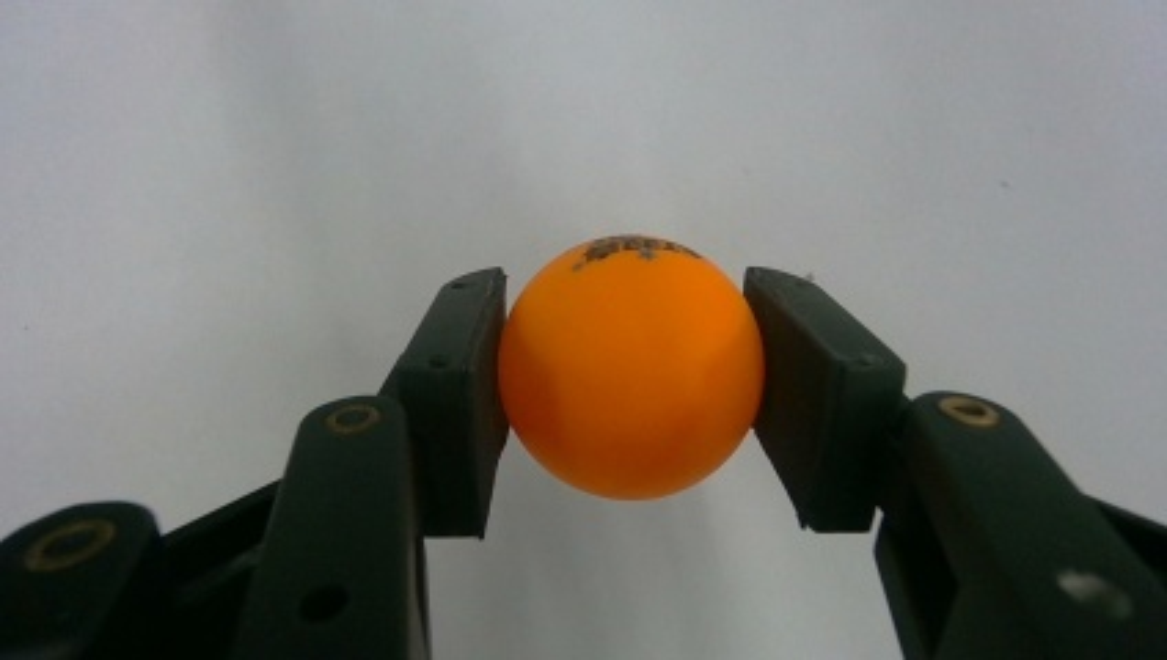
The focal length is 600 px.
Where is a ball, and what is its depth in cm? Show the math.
Position in the image: (628, 347)
Edges: (631, 237), (631, 499)
Apparent size = 499 - 237 = 262 px
Real size ≈ 4.1 cm
Depth = focal length × real size / apparent size = 600 × 4.1 / 262 = 9.4 cm
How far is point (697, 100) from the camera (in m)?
0.17
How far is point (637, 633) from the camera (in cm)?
16.8
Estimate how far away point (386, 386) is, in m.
0.08
